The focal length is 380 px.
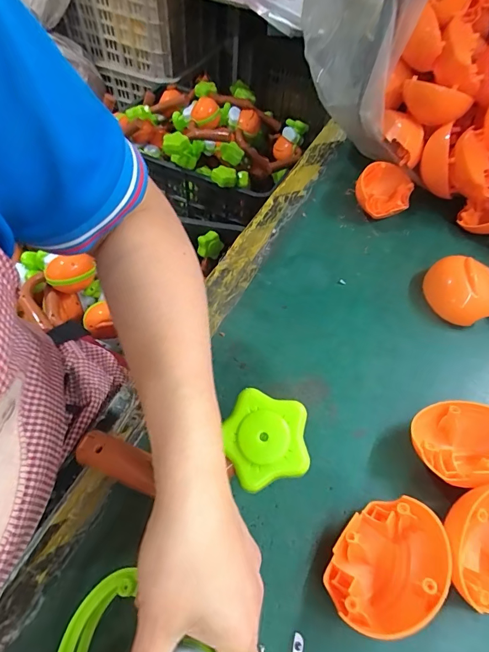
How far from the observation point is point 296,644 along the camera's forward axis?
0.259m

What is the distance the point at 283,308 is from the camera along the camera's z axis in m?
0.431

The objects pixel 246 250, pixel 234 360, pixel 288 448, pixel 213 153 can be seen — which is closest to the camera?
pixel 288 448

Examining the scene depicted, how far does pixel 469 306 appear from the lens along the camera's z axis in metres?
0.425

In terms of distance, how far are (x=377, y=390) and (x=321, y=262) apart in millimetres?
178

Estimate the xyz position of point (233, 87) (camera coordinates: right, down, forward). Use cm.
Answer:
(-3.9, -86.4, 139.0)

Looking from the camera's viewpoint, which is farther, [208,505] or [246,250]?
[246,250]

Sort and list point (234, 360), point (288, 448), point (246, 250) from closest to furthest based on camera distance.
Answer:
point (288, 448) < point (234, 360) < point (246, 250)

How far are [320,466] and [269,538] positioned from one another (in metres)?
0.073

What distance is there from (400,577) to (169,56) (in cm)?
157.4

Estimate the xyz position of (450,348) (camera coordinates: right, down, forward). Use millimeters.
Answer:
(221, 24, 410)

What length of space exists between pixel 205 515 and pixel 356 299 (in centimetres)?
32.3

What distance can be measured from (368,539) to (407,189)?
44.7 centimetres

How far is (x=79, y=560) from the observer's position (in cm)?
28.2

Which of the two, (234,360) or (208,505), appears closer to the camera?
(208,505)

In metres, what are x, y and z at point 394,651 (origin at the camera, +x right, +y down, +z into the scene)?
(0.102, 0.221, 0.260)

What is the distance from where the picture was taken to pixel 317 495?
31.7cm

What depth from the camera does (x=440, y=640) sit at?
10.29 inches

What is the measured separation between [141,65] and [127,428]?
1.436 m

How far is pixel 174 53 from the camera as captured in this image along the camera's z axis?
1.339m

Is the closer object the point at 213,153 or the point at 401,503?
the point at 401,503

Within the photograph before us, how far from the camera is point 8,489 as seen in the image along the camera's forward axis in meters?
0.237

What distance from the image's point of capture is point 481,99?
0.513 metres
